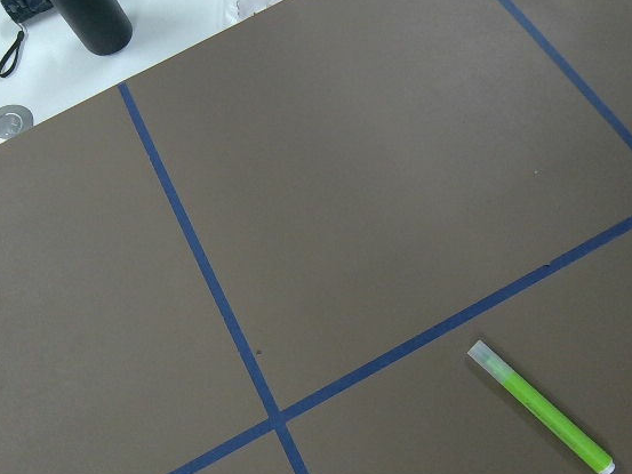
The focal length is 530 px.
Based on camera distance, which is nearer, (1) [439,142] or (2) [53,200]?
(1) [439,142]

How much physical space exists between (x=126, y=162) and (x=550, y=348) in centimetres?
44.4

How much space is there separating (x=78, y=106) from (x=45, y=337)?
255 mm

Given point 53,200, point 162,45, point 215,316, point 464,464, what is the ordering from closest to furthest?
point 464,464, point 215,316, point 53,200, point 162,45

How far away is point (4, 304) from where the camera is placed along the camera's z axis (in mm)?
517

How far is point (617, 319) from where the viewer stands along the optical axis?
1.437 feet

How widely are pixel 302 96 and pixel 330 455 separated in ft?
1.151

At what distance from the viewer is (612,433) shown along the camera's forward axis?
1.339ft

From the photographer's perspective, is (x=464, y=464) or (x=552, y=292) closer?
(x=464, y=464)

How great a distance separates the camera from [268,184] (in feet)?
1.727

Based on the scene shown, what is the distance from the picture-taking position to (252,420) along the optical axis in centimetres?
44.8

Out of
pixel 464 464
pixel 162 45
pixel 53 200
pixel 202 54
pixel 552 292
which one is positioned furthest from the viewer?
pixel 162 45

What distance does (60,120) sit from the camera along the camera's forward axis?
0.588m

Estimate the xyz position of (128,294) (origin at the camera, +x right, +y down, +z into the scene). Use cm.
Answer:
(-17.8, 5.4, 50.4)

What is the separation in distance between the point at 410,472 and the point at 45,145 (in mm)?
493

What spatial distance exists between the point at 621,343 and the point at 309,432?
26.8cm

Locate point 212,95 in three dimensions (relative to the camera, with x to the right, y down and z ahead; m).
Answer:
(-0.111, -0.151, 0.573)

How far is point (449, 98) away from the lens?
534 millimetres

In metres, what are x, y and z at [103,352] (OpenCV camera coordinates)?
(-0.195, 0.106, 0.487)

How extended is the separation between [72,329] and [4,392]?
8.2 centimetres

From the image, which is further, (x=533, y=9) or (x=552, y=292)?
(x=533, y=9)

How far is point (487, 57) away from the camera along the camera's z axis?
54.5 cm

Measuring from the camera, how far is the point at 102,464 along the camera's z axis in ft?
1.478
